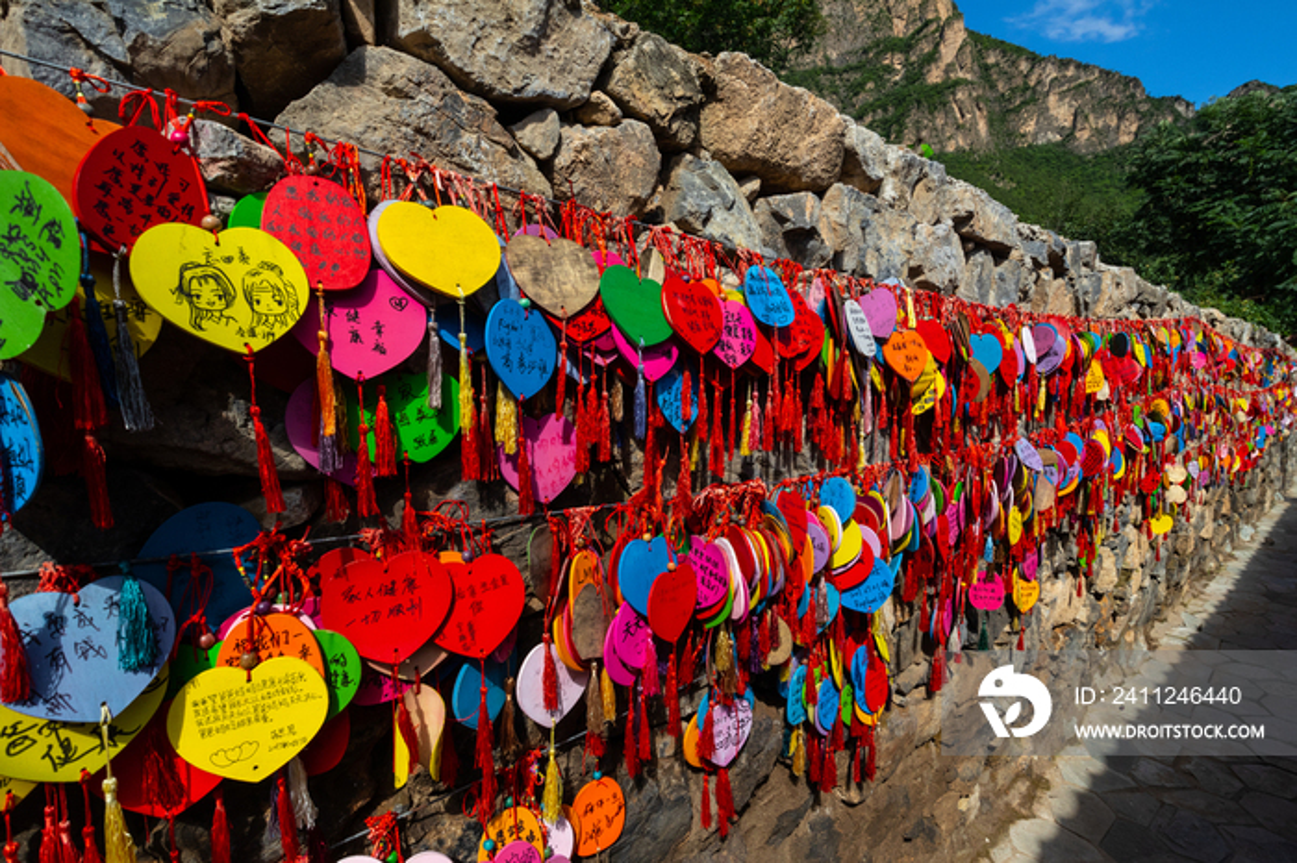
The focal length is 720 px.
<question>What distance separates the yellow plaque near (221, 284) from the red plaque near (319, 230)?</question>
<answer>approx. 70 mm</answer>
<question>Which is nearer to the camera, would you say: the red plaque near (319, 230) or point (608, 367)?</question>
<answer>the red plaque near (319, 230)</answer>
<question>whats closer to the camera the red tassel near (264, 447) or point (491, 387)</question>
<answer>the red tassel near (264, 447)</answer>
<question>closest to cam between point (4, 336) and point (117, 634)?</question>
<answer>point (4, 336)</answer>
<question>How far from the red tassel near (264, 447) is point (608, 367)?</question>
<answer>approx. 265 mm</answer>
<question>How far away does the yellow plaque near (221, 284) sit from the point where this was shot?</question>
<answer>approx. 386 mm</answer>
